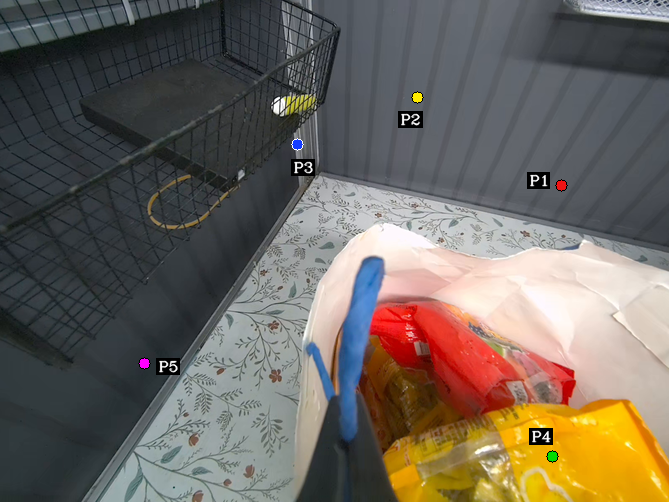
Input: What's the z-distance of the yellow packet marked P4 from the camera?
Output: 13 centimeters.
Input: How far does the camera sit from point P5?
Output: 40 centimeters.
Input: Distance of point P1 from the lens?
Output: 58 centimeters.
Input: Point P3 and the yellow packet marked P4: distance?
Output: 68 centimeters.
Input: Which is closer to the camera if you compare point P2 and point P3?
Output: Point P2.
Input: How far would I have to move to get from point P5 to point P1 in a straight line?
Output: 82 centimeters.
